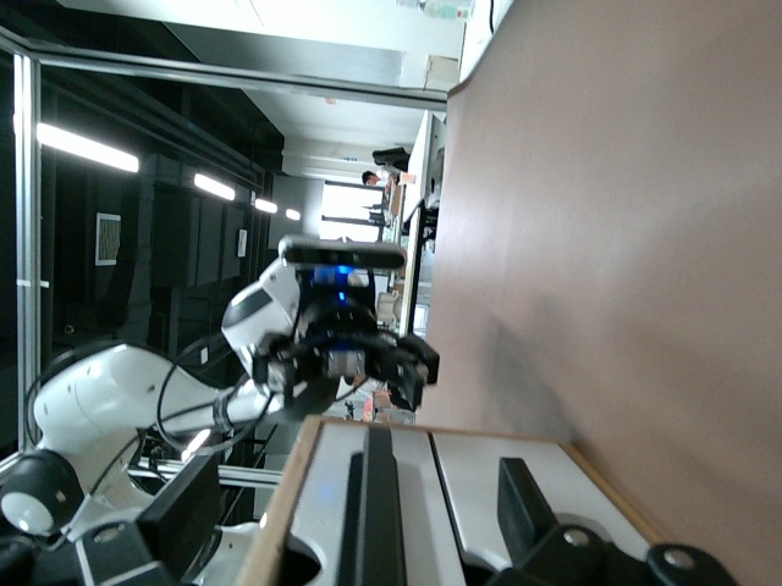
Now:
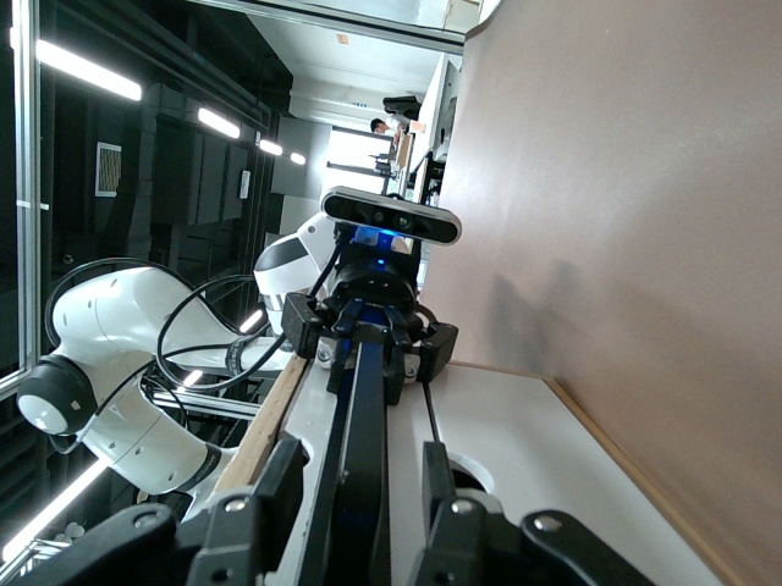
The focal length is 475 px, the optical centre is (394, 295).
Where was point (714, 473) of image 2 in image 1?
[758, 557]
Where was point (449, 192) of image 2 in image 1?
[444, 242]
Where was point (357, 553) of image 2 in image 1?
moved
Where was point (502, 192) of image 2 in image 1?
[497, 244]
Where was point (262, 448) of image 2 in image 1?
[271, 563]
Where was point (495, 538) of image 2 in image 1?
on the gripper
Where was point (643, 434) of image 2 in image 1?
[672, 506]
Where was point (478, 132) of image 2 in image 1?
[468, 185]
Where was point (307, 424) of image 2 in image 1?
[316, 524]
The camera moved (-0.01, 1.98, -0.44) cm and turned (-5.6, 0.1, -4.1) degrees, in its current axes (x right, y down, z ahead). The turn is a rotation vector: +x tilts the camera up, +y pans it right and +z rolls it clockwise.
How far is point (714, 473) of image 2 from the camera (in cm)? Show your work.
In image 1: (758, 557)
Lens distortion: small
Corrected for the turn = (758, 557) rotated by (5.6, -0.1, 4.1) degrees = (722, 523)
Shift in y = 523 − 473 = 50 px
Pixels from centre = 523 − 295 = 228 px
Depth = (focal length × move down − pixels from centre × move ahead) ÷ shift = (475 × 1.98 − 228 × (-0.44)) ÷ 50 = (940.5 − (-100.32)) ÷ 50 = 1040.82 ÷ 50 = 20.8 cm
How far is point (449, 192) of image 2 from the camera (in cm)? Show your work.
In image 1: (444, 242)
Lens distortion: small
Corrected for the turn = (444, 242) rotated by (5.6, -0.1, 4.1) degrees = (449, 198)
Shift in y = 198 − 192 = 6 px, too small to triangulate
Depth ≈ 120.4 cm
